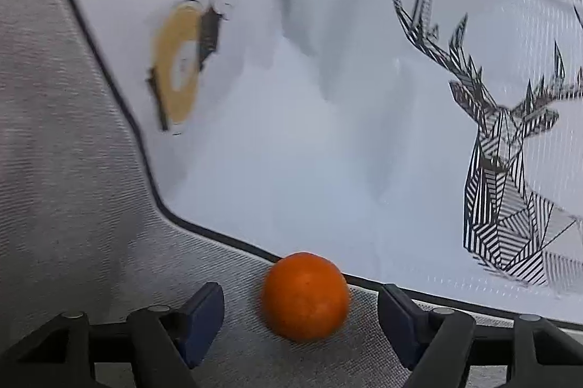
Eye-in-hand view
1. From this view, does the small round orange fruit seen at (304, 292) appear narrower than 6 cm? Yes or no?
Yes.
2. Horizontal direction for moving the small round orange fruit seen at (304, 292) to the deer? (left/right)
Right.
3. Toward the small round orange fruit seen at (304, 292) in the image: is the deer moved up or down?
Down.
